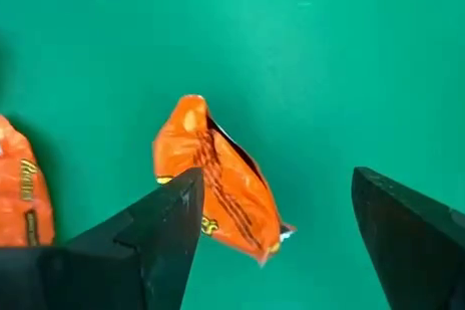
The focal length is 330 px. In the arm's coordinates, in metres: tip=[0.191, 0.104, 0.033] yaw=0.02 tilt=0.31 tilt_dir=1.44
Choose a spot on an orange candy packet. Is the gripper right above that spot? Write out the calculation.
Orange candy packet: at (192, 143)
Going straight down, the gripper lands at: (268, 164)
Error right in the image ~ -0.032 m
Error up in the image ~ 0.011 m
Image right, in the arm's axes = (cos(yaw), sin(yaw)) = (cos(0.02), sin(0.02)) = (1.000, 0.020)
Image up, in the arm's axes = (-sin(yaw), cos(yaw)) = (-0.020, 1.000)
Move = error right * image right + error up * image up = -0.032 * (1.000, 0.020) + 0.011 * (-0.020, 1.000) = (-0.032, 0.010) m
Goal = tip + move = (0.191, 0.104) + (-0.032, 0.010) = (0.159, 0.114) m
Distance to move = sqrt((-0.032)**2 + 0.010**2) = 0.034 m
Lined up (within 0.02 m)? 0.034 >= 0.02, so no
